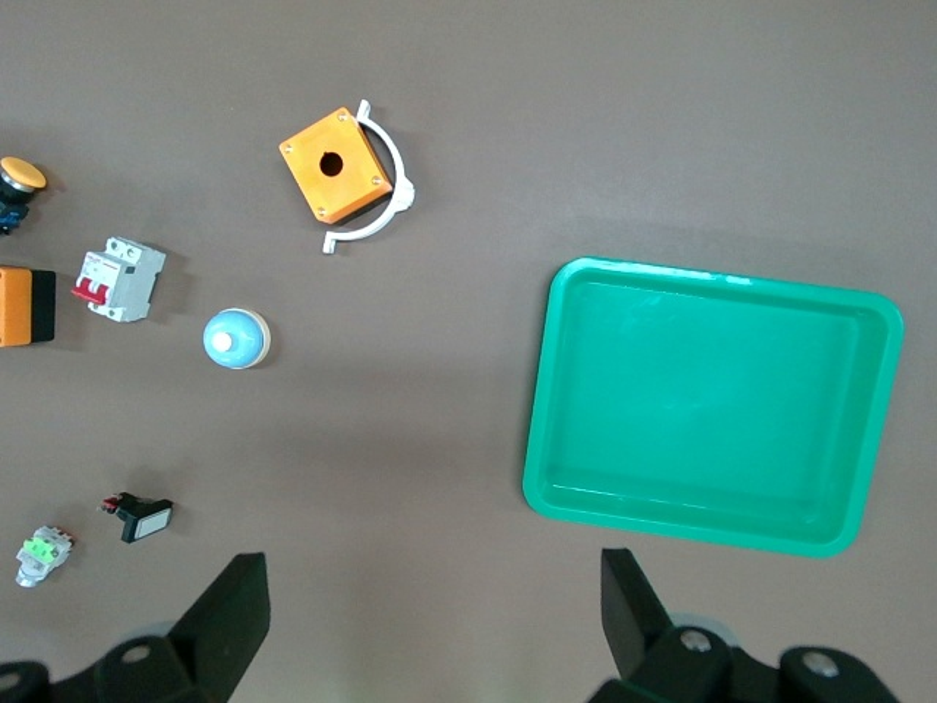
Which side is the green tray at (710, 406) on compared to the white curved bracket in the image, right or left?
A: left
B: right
B
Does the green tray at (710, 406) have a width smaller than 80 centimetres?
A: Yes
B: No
A
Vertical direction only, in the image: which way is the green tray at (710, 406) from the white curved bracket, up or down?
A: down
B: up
A
